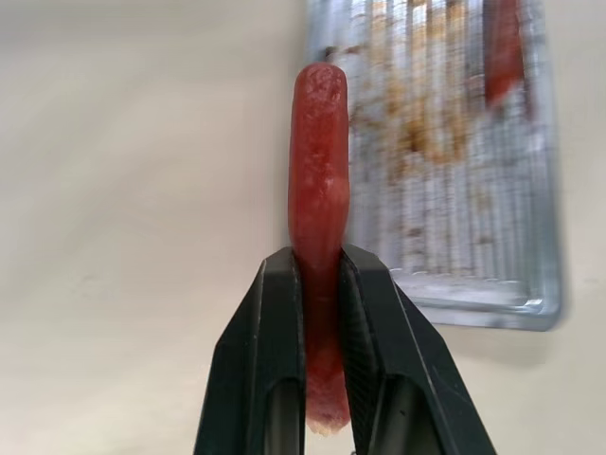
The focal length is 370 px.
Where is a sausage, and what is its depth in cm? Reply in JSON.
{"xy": [318, 175], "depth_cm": 8.4}
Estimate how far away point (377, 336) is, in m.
0.061
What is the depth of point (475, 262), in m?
0.190
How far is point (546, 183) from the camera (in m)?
0.207
